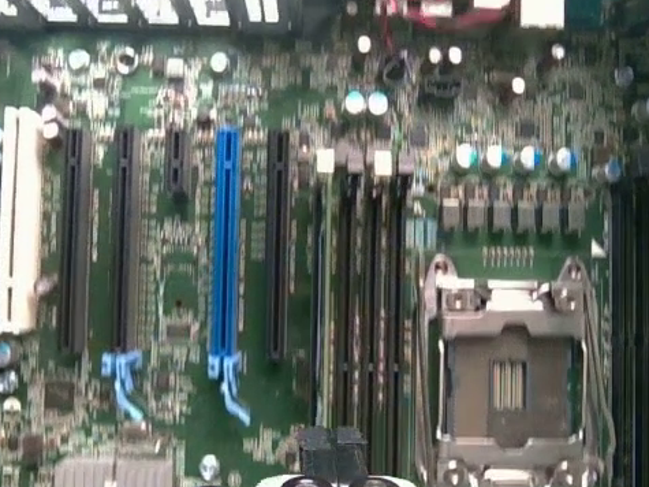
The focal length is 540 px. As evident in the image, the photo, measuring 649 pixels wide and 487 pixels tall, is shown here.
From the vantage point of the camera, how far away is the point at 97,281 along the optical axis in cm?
21.8

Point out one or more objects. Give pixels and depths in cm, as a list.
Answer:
- empty processor socket [507, 389]: 22.4 cm
- motherboard [182, 300]: 22.0 cm

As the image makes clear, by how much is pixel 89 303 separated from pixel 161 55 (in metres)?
0.107

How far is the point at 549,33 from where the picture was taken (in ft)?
0.688

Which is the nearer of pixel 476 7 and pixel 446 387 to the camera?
pixel 476 7

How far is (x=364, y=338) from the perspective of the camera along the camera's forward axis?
8.74 inches

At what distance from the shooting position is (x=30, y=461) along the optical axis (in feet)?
0.703

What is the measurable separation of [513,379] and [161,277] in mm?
151

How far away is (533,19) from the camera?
0.202 meters

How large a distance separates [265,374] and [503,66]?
16.4cm

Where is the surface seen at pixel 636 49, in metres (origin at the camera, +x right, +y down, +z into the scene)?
(0.135, -0.084, 0.235)

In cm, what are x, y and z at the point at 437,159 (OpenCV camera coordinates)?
(4.8, -3.5, 22.8)

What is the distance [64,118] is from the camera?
0.218 meters

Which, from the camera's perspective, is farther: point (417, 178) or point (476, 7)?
point (417, 178)

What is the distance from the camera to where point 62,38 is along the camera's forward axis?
0.722 feet

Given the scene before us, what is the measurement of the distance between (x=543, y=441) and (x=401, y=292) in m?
0.084

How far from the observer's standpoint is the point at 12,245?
0.667 ft
